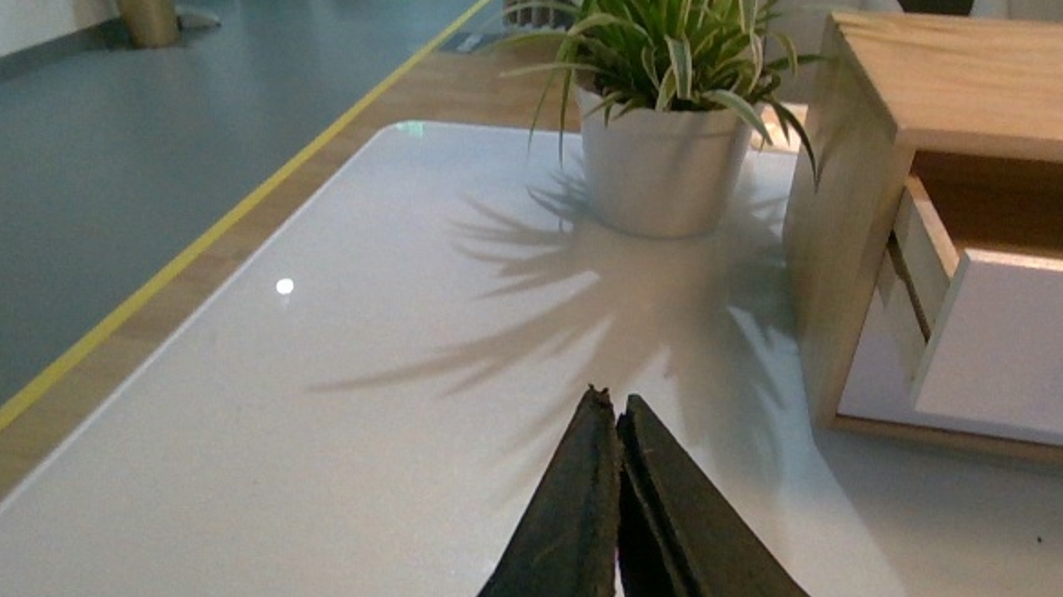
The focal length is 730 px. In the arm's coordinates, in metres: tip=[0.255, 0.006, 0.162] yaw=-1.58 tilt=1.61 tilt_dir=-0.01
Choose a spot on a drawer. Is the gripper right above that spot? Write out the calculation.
Drawer: at (1027, 344)
Where the gripper would land: below the image
Error right in the image ~ 0.185 m
Error up in the image ~ 0.158 m
Image right, in the arm's axes = (cos(yaw), sin(yaw)) = (cos(-1.58), sin(-1.58)) = (-0.009, -1.000)
Image up, in the arm's axes = (-sin(yaw), cos(yaw)) = (1.000, -0.009)
Move = error right * image right + error up * image up = 0.185 * (-0.009, -1.000) + 0.158 * (1.000, -0.009) = (0.156, -0.186) m
Goal = tip + move = (0.255, 0.006) + (0.156, -0.186) = (0.411, -0.180) m
Distance to move = sqrt(0.156**2 + (-0.186)**2) = 0.243 m
Lined up (within 0.02 m)? 0.243 >= 0.02, so no
